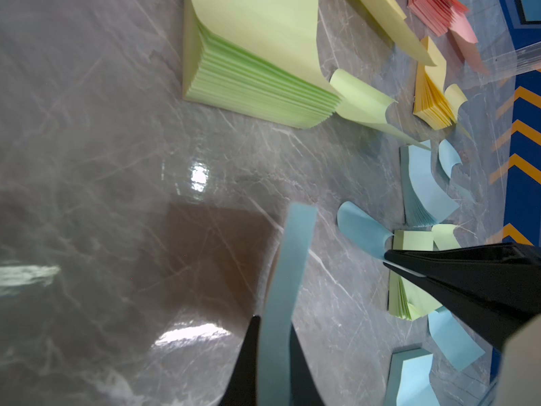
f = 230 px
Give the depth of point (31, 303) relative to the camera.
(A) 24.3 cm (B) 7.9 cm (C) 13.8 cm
(B) 7.9 cm
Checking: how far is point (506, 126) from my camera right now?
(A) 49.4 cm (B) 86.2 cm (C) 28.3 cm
(A) 49.4 cm
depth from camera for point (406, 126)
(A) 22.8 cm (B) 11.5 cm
(A) 22.8 cm
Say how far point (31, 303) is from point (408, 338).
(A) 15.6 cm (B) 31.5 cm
(B) 31.5 cm
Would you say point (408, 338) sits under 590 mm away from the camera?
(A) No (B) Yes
(B) Yes
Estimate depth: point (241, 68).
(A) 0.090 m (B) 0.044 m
(A) 0.090 m
